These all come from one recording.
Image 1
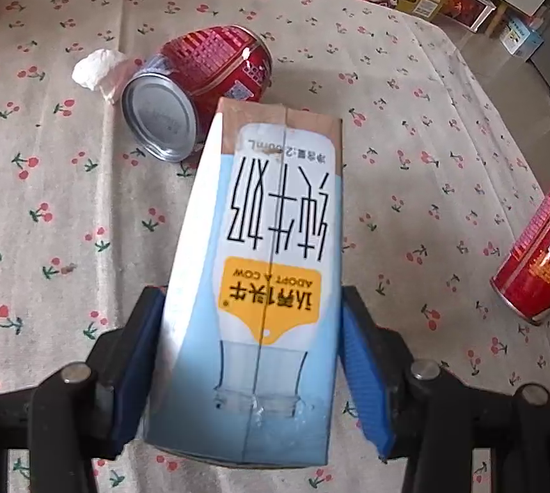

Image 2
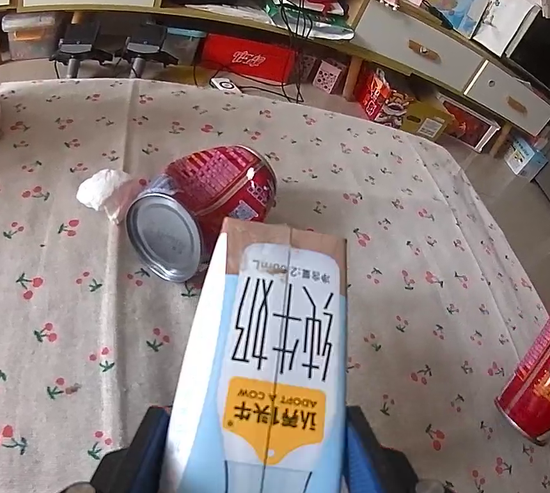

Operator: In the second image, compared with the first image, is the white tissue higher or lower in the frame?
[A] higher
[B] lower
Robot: B
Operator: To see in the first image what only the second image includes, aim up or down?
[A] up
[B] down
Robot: A
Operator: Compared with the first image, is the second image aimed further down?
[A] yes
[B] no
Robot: B
